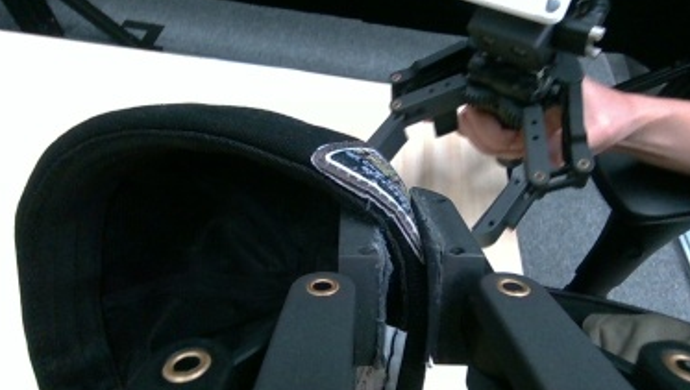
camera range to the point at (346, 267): 0.08 m
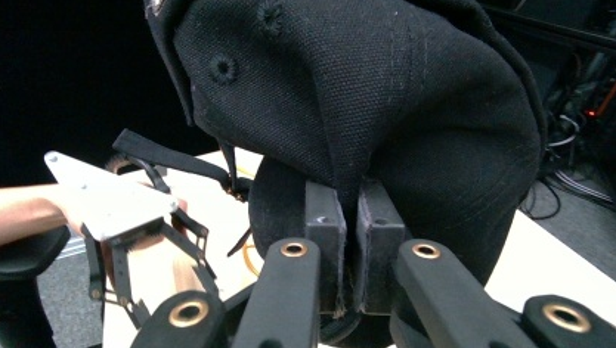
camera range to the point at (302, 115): 0.08 m
